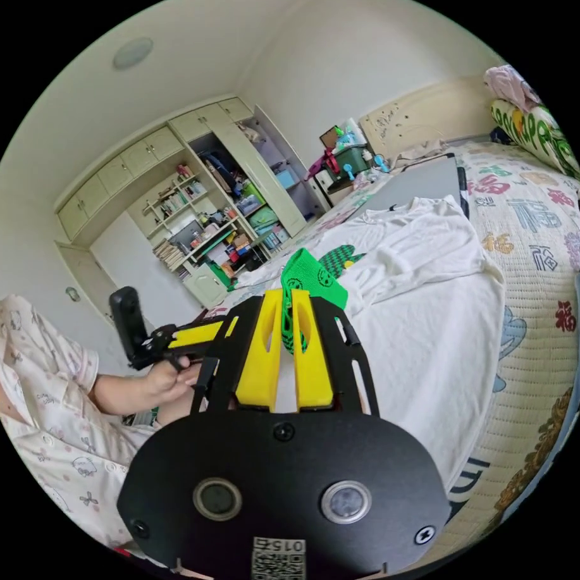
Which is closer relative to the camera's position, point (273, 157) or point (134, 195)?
point (134, 195)

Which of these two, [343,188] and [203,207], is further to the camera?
[203,207]

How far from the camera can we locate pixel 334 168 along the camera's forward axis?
11.337 ft

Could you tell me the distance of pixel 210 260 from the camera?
4456mm

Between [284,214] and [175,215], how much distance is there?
3.235 meters

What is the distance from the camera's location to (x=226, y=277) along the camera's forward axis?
14.948 ft

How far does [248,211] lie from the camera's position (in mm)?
4541

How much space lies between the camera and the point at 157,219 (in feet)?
13.776

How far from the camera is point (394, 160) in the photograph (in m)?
2.321

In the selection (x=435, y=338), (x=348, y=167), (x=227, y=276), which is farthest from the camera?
(x=227, y=276)

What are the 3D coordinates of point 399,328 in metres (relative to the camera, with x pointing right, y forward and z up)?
(0.286, 0.408, -0.098)

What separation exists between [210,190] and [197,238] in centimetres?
150.1

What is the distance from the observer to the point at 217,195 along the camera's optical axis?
4.297m

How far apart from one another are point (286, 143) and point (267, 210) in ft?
7.038

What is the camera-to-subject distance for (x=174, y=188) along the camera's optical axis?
4.006 meters

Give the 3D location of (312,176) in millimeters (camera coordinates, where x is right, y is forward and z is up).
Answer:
(570, 3903, 2796)

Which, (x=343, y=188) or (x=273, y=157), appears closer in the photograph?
(x=343, y=188)

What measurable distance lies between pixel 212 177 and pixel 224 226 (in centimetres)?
140.6

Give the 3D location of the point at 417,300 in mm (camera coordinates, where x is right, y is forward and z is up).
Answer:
(359, 430, -27)

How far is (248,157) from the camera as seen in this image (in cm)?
413.3

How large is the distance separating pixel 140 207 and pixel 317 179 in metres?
5.169

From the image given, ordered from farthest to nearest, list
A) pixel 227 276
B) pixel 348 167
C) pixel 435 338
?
pixel 227 276 → pixel 348 167 → pixel 435 338

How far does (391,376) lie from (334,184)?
433.9 centimetres
